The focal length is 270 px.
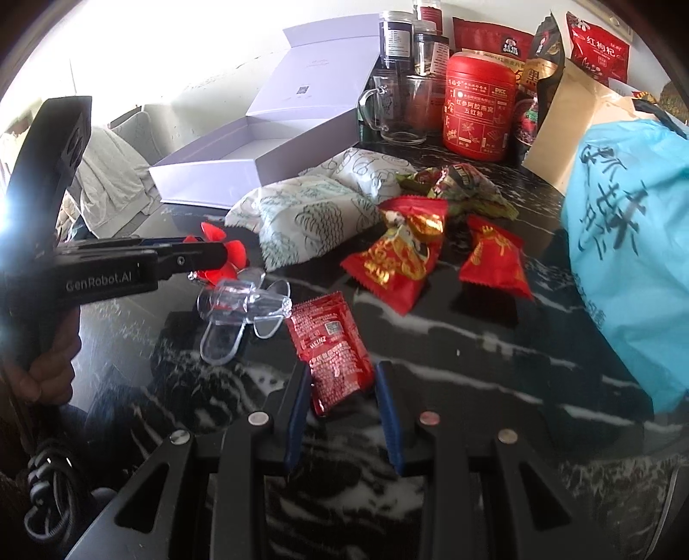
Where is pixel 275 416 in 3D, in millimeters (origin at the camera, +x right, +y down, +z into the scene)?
(-22, 39, 79)

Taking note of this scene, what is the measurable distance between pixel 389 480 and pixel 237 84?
2.996 ft

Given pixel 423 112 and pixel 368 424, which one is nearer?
pixel 368 424

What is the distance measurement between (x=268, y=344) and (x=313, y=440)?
6.2 centimetres

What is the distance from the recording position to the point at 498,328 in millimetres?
143

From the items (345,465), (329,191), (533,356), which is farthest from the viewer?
(329,191)

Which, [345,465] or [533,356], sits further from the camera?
[533,356]

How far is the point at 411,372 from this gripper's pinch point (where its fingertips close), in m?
0.036

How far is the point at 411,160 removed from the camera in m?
0.301

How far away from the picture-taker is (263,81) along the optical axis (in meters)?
0.532

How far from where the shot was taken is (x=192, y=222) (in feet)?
0.832

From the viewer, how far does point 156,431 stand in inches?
4.51

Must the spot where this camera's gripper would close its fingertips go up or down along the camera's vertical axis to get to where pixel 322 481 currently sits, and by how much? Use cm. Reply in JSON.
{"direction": "down", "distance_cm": 4.8}

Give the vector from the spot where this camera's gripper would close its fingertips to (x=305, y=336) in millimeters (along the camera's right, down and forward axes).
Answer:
(-20, -17, 3)

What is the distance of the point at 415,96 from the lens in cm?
30.0

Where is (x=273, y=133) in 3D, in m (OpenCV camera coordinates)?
(-0.123, -0.291, 0.395)

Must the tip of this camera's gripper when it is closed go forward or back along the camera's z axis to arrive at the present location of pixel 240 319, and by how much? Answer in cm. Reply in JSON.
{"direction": "forward", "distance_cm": 2.1}

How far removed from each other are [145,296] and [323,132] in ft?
0.837

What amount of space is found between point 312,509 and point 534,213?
0.315 m

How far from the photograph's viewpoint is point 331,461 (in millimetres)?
107

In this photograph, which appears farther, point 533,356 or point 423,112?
point 423,112

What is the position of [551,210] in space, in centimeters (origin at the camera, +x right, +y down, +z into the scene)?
(24.2, -10.1, 22.5)

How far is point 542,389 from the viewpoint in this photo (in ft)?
0.374

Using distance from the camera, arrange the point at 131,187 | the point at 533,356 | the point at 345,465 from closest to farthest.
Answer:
the point at 345,465 → the point at 533,356 → the point at 131,187

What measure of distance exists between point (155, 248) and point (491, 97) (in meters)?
0.382

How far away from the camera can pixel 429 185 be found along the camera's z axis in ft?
0.633

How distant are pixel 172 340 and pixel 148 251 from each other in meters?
0.087
